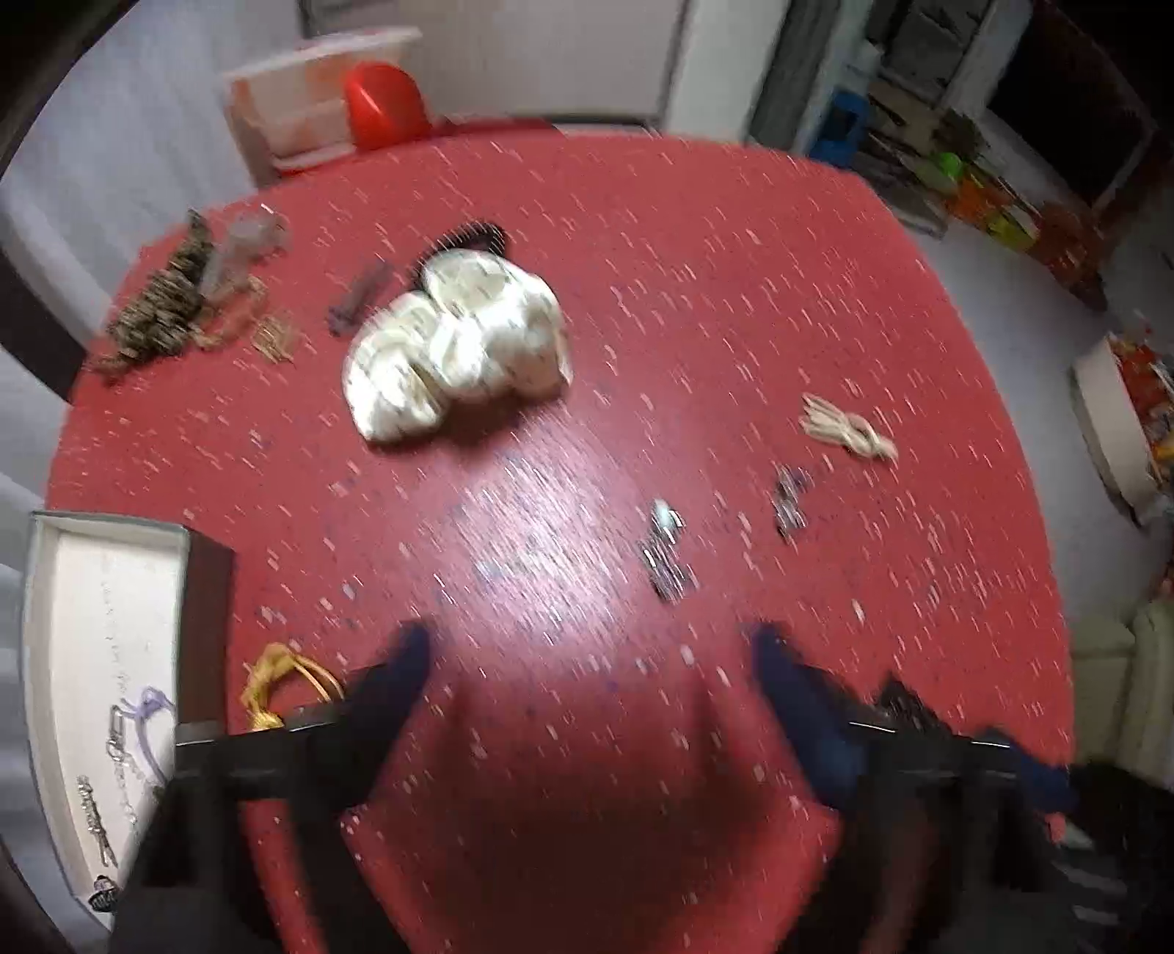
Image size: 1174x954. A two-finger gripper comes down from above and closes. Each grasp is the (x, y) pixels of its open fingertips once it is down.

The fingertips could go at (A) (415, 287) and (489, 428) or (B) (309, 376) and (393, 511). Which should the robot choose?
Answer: A

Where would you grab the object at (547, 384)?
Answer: [[404, 294], [497, 426]]

